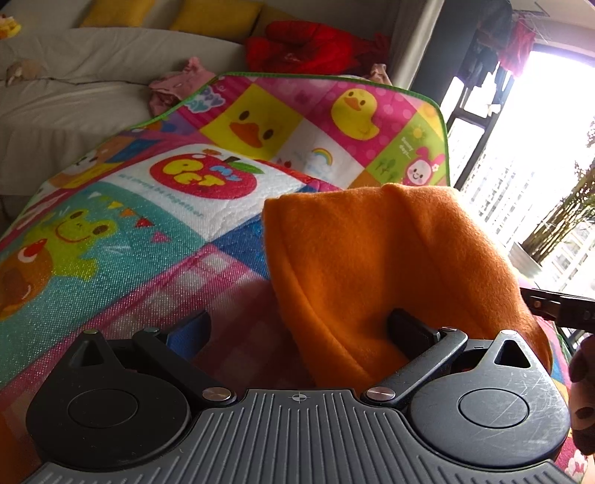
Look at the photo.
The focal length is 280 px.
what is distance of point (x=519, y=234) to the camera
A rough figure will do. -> 193 centimeters.
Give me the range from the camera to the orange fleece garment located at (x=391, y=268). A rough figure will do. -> 14 centimeters.
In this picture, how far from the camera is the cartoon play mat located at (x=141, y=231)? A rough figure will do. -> 20 centimeters.
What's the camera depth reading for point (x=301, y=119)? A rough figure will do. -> 61 centimeters.
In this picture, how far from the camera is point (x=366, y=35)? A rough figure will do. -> 110 centimeters.
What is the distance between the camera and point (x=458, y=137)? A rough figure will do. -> 274 centimeters.
